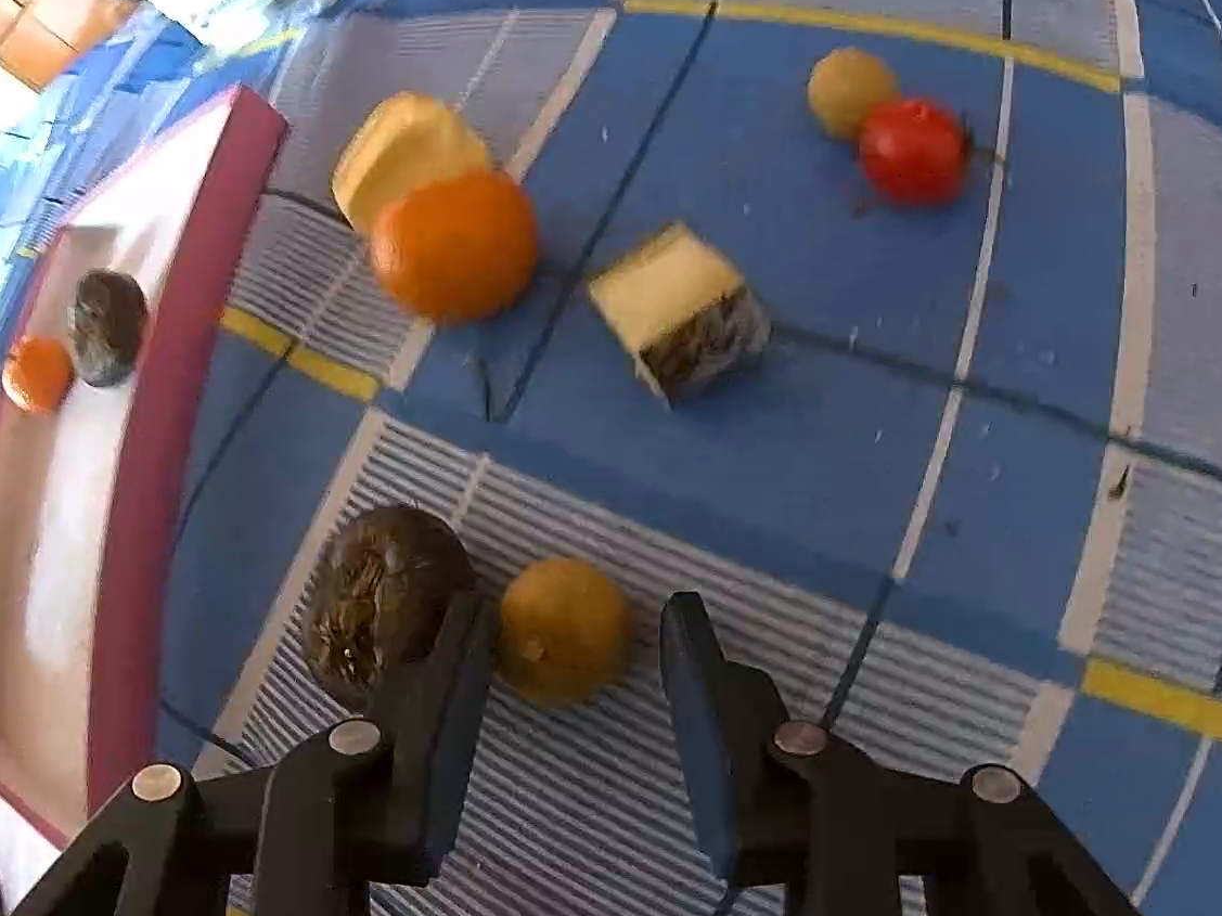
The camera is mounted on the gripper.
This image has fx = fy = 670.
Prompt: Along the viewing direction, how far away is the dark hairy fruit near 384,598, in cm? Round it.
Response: Approximately 12 centimetres.

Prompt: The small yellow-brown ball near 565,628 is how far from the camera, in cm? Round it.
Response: Approximately 11 centimetres.

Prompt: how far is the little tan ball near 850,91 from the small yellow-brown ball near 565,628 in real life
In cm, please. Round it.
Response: Approximately 14 centimetres.

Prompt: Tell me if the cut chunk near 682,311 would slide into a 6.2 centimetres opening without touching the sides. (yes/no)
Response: Yes.

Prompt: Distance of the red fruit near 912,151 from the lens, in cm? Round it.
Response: Approximately 12 centimetres.

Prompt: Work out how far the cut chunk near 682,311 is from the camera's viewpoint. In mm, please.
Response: Approximately 119 millimetres.

